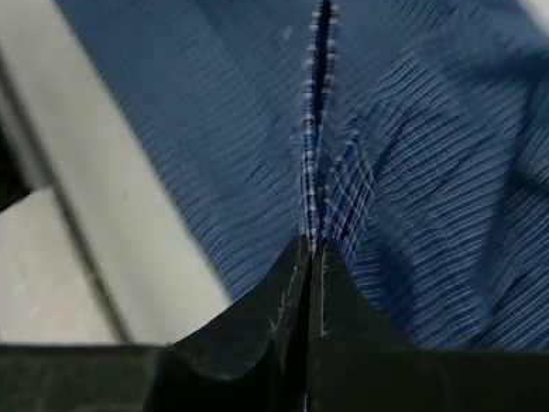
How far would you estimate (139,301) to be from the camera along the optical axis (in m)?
0.47

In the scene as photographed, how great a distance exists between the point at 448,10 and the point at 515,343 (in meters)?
0.27

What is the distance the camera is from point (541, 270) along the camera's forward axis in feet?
1.19

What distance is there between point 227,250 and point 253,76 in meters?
0.16

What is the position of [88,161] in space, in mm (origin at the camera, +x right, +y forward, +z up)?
(-168, 523, 41)

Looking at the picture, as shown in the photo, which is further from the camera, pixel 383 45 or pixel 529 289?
pixel 383 45

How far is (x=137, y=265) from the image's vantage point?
1.563ft

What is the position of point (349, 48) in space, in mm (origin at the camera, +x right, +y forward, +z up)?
(63, 461, 133)

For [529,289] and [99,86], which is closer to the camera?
[529,289]

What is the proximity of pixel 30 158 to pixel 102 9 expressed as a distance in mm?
165

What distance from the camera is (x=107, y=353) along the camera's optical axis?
0.04 m

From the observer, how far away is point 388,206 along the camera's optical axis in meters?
0.39

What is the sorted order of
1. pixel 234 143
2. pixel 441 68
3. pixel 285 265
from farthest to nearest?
pixel 234 143 → pixel 441 68 → pixel 285 265

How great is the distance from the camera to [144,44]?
0.54m

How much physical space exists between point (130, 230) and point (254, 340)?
16.69 inches

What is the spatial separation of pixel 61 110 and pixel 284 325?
0.52m

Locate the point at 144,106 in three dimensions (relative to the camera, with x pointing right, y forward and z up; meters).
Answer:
(-0.117, 0.514, 0.091)

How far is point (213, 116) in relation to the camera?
0.49m

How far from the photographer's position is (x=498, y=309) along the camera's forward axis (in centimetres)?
36.4

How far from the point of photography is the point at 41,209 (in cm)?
51.6

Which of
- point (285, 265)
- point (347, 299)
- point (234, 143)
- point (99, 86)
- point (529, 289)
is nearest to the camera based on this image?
point (347, 299)

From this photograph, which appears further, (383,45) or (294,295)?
(383,45)

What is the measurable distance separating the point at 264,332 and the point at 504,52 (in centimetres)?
39.4
